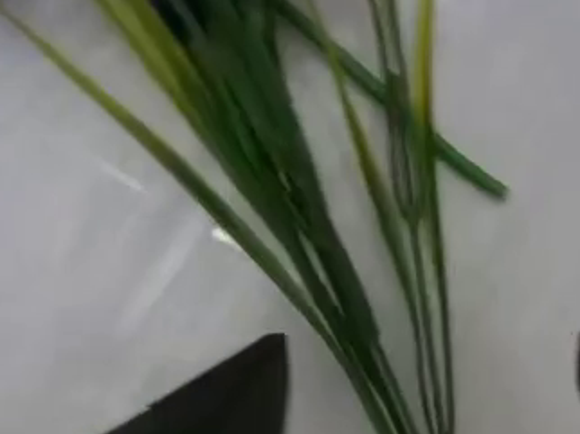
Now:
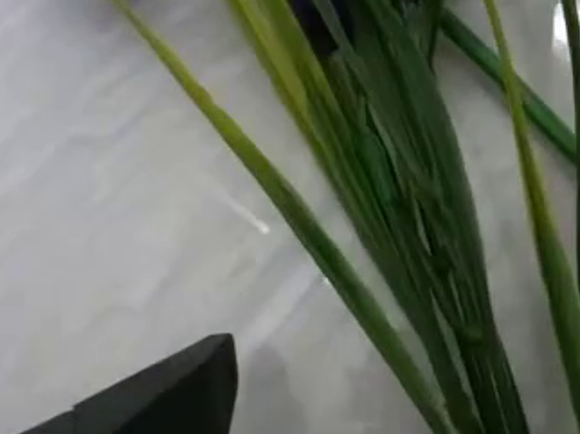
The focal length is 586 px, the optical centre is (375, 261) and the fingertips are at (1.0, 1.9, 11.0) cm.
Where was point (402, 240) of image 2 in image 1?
[268, 185]
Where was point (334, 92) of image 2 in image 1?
[197, 71]
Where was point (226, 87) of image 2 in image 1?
[105, 72]
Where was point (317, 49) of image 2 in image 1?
[179, 38]
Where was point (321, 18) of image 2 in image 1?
[178, 13]
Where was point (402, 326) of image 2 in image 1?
[275, 246]
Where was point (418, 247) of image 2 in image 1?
[281, 189]
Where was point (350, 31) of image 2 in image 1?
[202, 22]
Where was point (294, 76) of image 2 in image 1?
[162, 60]
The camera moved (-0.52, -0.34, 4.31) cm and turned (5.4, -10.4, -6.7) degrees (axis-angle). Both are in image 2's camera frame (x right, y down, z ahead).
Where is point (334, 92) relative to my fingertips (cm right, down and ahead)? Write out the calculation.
In image 1: (197, 71)
Lens distortion: small
Without the rotation = (197, 71) rotated by (-5.4, 10.4, 6.7) degrees = (330, 124)
Parallax in y = 124 - 92 = 32 px
Pixels from centre = 124 - 261 = -137 px
Depth = (focal length · move down - pixels from centre · move ahead) / parallax = (586 · (-0.34) - (-137) · 4.31) / 32 = (-199.24 - (-590.47)) / 32 = 391.23 / 32 = 12.2 cm
Right of the camera = (x - centre x) · depth / focal length = (334 - 375) · 12.2 / 586 = -0.9 cm
Down from the camera = (y - centre y) · depth / focal length = (92 - 261) · 12.2 / 586 = -3.5 cm
Offset = (right, down, depth) - fingertips = (-0.9, -3.5, 12.2) - (1.0, 1.9, 11.0) = (-1.9, -5.4, 1.2) cm
Would closing now pinch that exact spot? no
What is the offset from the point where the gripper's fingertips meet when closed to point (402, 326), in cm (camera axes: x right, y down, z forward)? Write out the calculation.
In image 1: (275, 246)
Lens distortion: small
Without the rotation = (275, 246) rotated by (-5.4, 10.4, 6.7) degrees = (381, 296)
Parallax in y = 296 - 326 = -30 px
Pixels from centre = 296 - 261 = 35 px
Depth = (focal length · move down - pixels from centre · move ahead) / parallax = (586 · (-0.34) - 35 · 4.31) / (-30) = (-199.24 - 150.85) / (-30) = -350.09 / (-30) = 11.7 cm
Right of the camera = (x - centre x) · depth / focal length = (402 - 375) · 11.7 / 586 = 0.5 cm
Down from the camera = (y - centre y) · depth / focal length = (326 - 261) · 11.7 / 586 = 1.3 cm
Offset = (right, down, depth) - fingertips = (0.5, 1.3, 11.7) - (1.0, 1.9, 11.0) = (-0.5, -0.6, 0.7) cm
Would closing now pinch that exact spot? maybe
